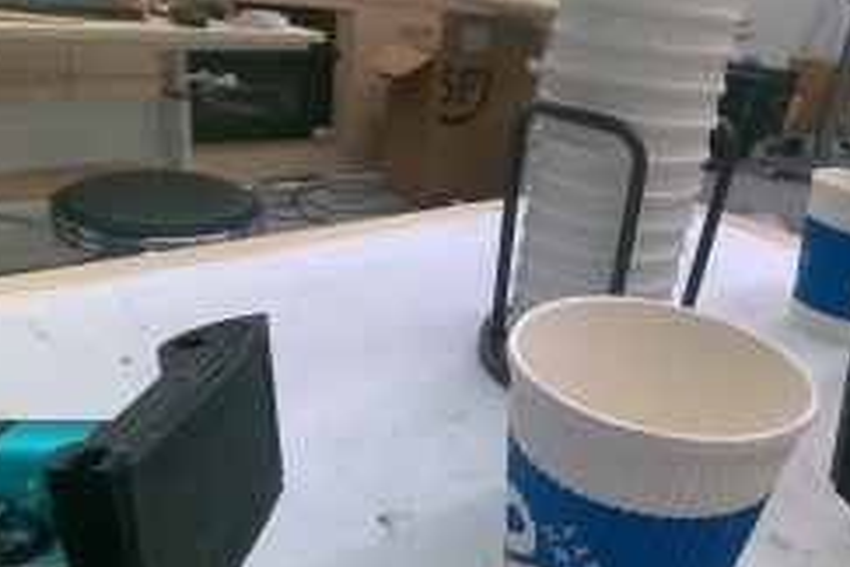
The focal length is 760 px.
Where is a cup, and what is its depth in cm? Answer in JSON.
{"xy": [662, 404], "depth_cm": 22.5}
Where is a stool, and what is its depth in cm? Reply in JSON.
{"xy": [138, 211], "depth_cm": 114.3}
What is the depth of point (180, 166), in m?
1.92
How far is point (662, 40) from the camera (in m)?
0.29
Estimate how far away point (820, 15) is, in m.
3.87
